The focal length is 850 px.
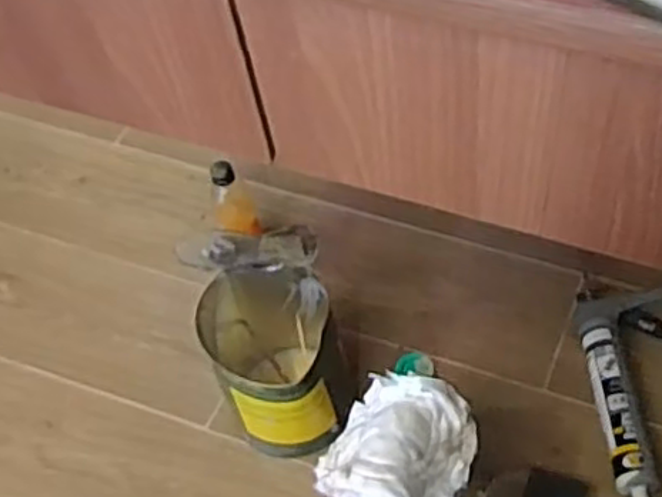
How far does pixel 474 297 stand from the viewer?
116.0 centimetres

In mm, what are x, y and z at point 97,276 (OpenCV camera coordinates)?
(-327, 45, 1277)

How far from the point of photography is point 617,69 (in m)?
0.40

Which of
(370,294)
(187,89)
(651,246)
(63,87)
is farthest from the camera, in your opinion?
(370,294)

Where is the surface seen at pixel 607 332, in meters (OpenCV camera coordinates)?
(0.349, 0.105, 1.033)

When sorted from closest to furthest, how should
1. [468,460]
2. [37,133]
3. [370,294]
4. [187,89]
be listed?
[187,89], [468,460], [370,294], [37,133]

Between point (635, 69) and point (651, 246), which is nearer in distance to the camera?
point (635, 69)

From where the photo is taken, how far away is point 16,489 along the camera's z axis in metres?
1.06

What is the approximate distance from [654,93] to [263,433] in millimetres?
682

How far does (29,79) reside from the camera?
0.63m

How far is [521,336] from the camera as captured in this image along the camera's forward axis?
1.12 metres

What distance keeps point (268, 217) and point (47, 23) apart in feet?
2.25

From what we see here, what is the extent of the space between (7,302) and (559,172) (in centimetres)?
95.4

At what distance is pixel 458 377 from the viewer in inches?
43.67

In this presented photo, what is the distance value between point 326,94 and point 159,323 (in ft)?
2.64

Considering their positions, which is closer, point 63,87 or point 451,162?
point 451,162

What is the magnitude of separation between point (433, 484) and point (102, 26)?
1.615 feet

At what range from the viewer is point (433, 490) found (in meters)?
0.80

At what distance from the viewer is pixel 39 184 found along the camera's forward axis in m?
1.44

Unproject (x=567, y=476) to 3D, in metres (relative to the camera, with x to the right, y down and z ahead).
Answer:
(0.273, 0.263, 0.935)

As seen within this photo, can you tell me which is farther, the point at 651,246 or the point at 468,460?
the point at 468,460

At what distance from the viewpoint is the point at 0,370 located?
1.19 m
